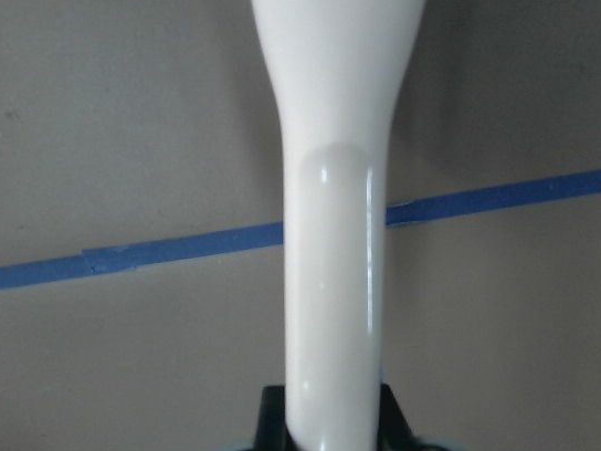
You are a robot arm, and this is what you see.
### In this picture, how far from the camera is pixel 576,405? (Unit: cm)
The depth is 25.1 centimetres.

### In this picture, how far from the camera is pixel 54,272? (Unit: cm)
The depth is 18.7 centimetres.

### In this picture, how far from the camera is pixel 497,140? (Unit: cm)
The depth is 17.6 centimetres.

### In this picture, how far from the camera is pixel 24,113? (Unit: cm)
The depth is 15.7 centimetres.

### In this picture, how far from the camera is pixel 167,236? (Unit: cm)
The depth is 18.3 centimetres.

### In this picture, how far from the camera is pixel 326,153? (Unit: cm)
The depth is 12.0 centimetres.

